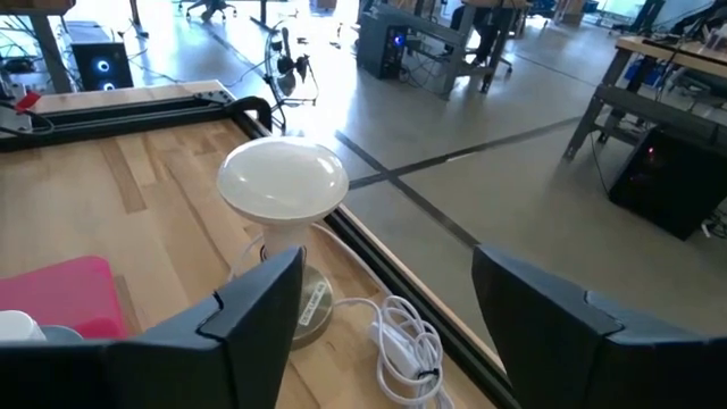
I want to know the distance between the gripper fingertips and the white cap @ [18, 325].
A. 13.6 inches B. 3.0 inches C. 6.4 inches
C
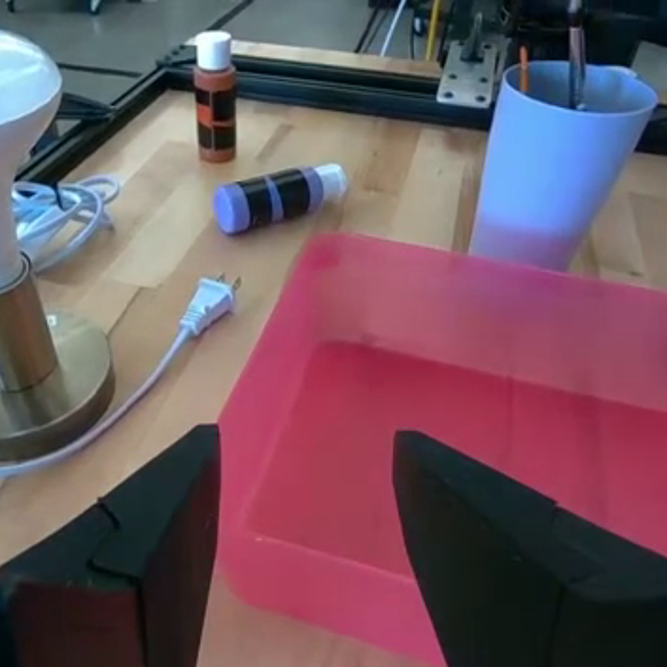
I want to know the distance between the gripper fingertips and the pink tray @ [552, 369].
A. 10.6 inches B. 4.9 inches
A
